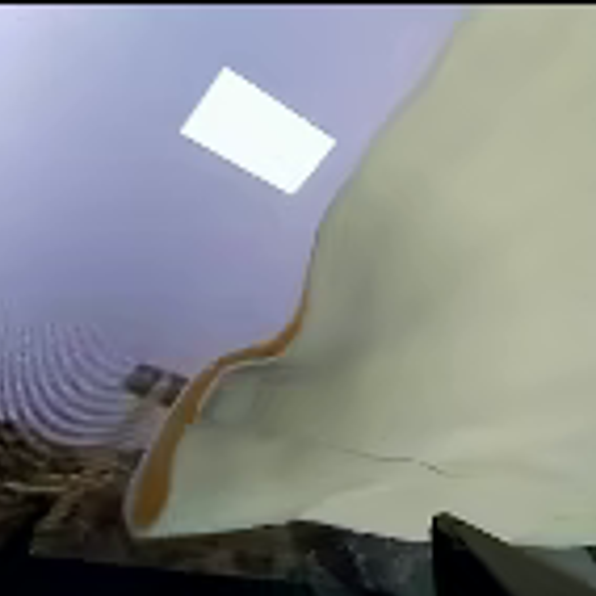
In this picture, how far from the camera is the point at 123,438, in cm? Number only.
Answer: 17.7
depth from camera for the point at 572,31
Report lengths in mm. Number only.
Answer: 189
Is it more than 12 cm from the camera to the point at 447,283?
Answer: Yes
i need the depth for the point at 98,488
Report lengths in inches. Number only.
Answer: 7.1
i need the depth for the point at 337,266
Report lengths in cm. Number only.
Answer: 18.7
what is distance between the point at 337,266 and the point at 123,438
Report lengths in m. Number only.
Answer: 0.050
